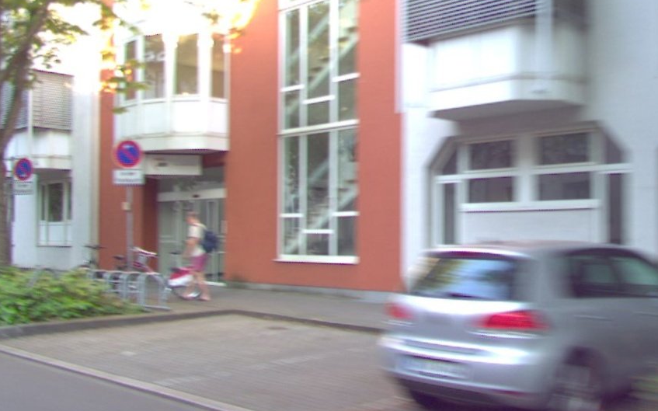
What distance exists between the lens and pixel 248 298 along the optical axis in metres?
17.8

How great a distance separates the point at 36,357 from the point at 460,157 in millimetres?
8016

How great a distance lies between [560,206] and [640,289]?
19.5 feet

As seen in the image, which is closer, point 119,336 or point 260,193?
point 119,336

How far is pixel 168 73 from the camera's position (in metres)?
19.6

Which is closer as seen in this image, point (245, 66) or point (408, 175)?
point (408, 175)

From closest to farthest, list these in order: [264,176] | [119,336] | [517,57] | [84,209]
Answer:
[517,57] → [119,336] → [264,176] → [84,209]

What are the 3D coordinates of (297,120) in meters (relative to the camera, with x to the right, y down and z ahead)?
(-0.70, -1.96, 18.86)

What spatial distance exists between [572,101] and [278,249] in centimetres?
860

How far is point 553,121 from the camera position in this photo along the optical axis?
12.2 meters

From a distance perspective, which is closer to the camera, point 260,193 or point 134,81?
point 260,193

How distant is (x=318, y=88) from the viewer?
17.8 meters

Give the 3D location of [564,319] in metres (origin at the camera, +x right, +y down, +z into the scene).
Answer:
(1.76, 0.83, 5.61)

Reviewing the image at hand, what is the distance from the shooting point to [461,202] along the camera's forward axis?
13983 millimetres

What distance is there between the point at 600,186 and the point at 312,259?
731cm

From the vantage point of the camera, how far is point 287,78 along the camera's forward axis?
1856 centimetres

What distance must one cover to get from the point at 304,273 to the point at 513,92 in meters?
7.44

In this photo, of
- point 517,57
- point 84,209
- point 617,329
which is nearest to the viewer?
point 617,329

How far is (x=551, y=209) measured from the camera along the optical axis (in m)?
12.4

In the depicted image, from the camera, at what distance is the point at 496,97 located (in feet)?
38.0

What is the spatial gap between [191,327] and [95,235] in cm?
1235

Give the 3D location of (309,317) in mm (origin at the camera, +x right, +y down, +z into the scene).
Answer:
(-307, 1879, 13571)

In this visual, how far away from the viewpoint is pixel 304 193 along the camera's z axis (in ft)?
57.7
